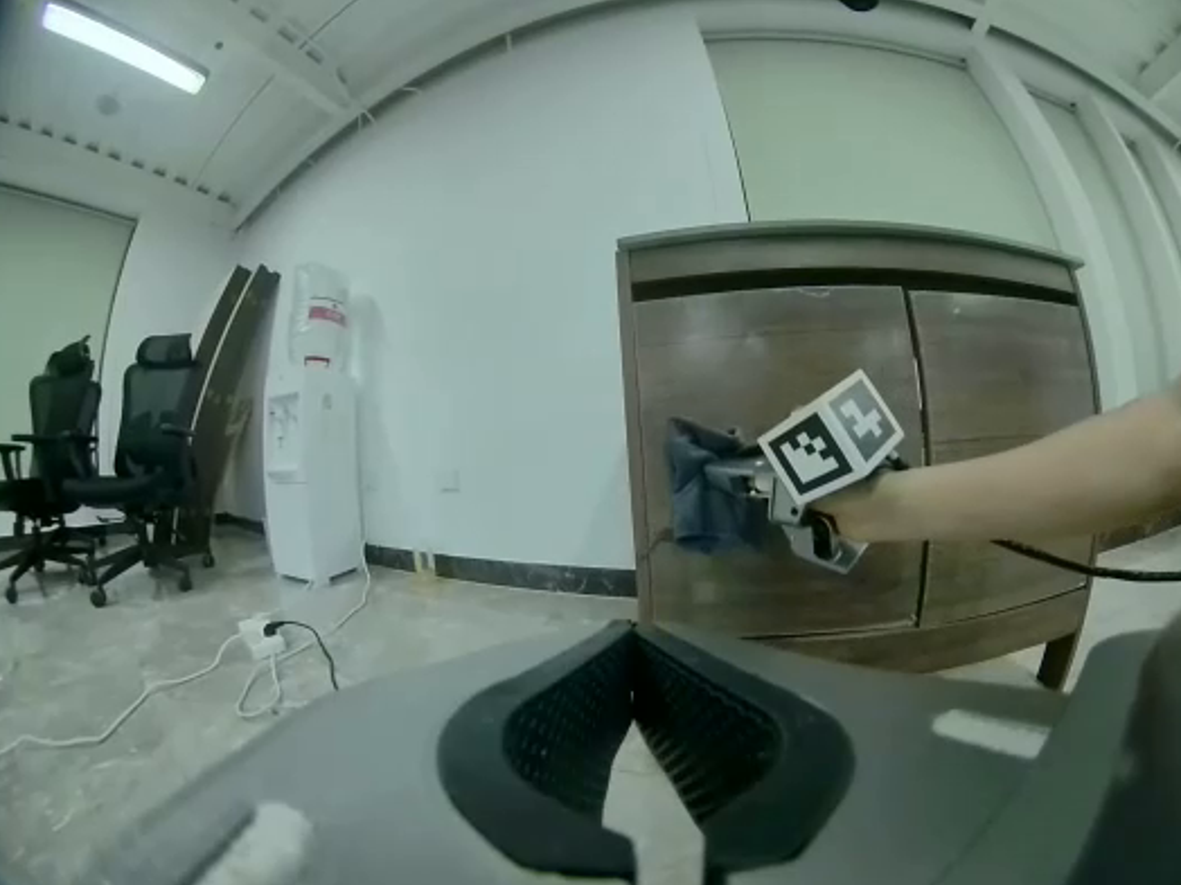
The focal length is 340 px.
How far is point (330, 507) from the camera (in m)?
1.050
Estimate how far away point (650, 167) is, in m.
0.932
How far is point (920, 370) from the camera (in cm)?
33.8
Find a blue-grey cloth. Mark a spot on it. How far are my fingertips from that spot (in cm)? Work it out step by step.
Where the fingertips would meet: pixel (645, 613), depth ≈ 11.0 cm
Blue-grey cloth: pixel (713, 516), depth ≈ 36.7 cm
Forward = object depth - fingertip depth = 36.7 - 11.0 = 25.7 cm
Right of the fingertips ≈ 9.4 cm
Down from the fingertips ≈ 1.3 cm
Distance = √(forward² + right² + down²) = √(25.7² + 9.4² + 1.3²) = 27.4 cm
